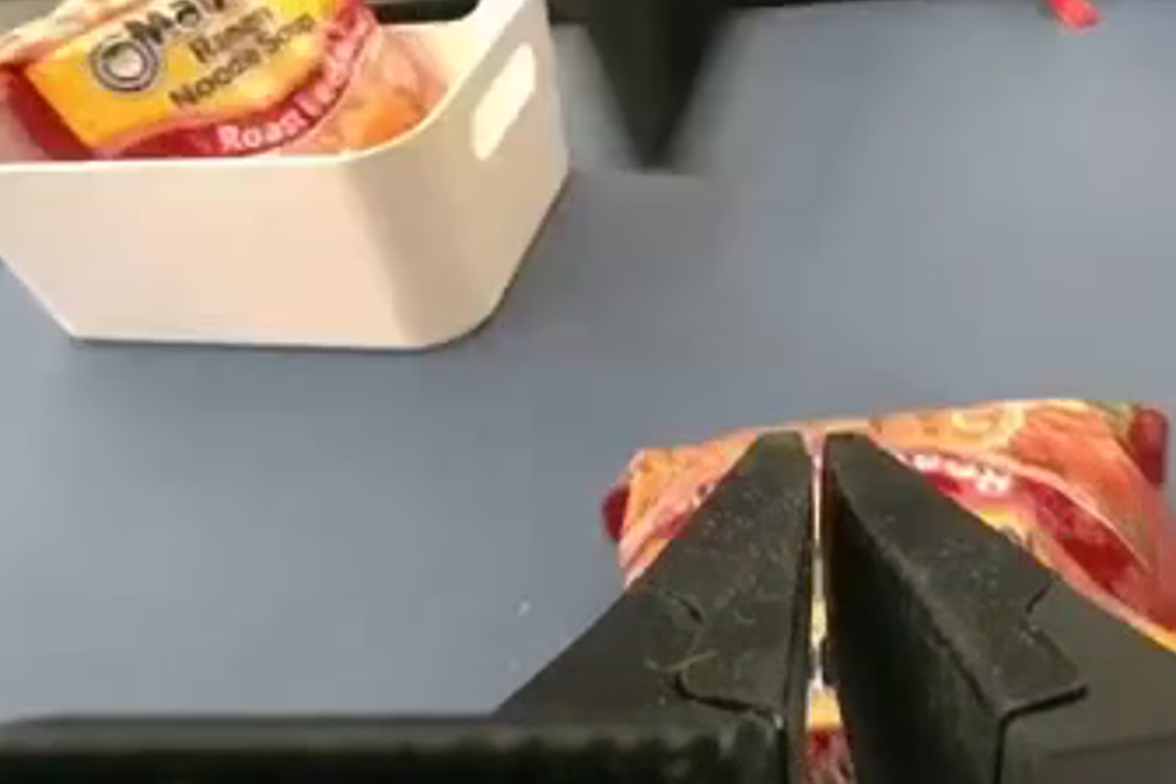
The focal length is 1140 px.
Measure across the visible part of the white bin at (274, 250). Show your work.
True span: about 19.3 cm
Opposite edges: (37, 293), (560, 125)
Span in pixels = sqrt((560 - 37)^2 + (293 - 125)^2) = 549 px
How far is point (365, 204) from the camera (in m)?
0.336
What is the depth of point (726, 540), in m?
0.080
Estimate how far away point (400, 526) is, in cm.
32.0
